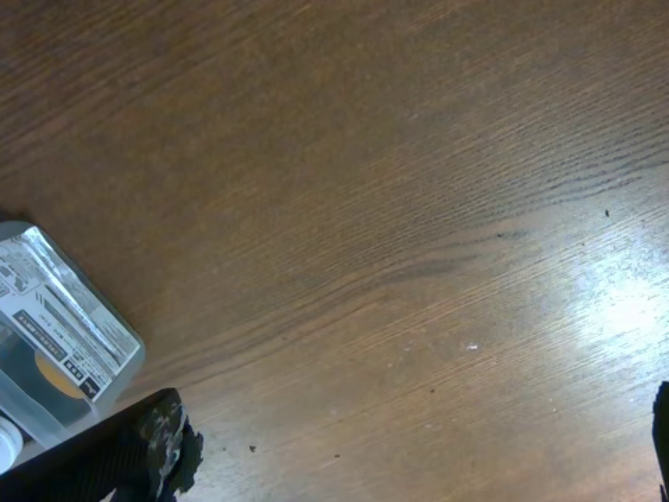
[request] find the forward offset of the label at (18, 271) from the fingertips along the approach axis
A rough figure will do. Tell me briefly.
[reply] About 5 inches.
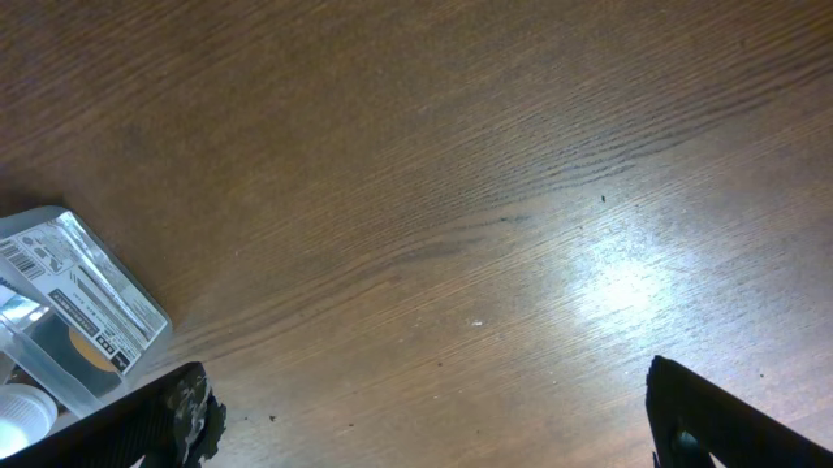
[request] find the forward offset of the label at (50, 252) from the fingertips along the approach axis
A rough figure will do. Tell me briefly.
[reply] About 5 inches.
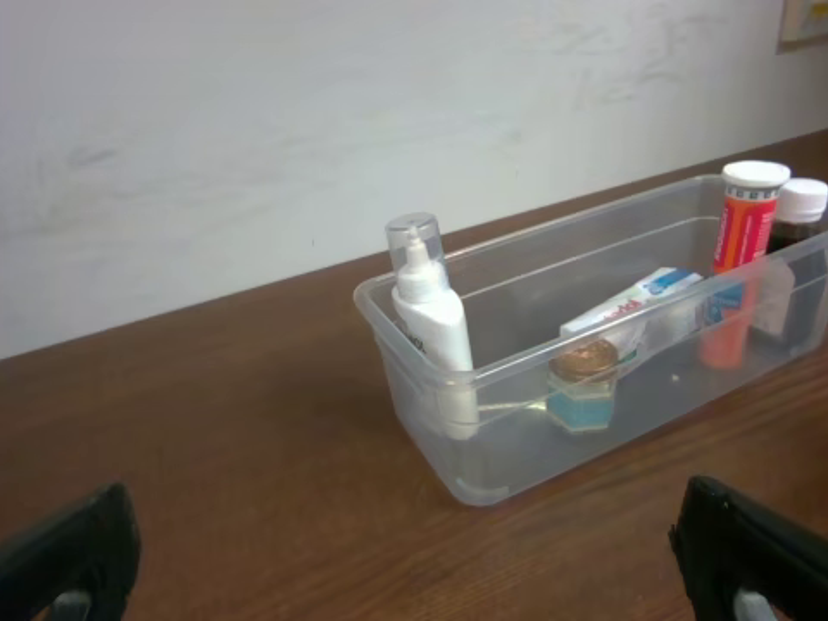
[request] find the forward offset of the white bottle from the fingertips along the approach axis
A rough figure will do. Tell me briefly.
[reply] About 9 inches.
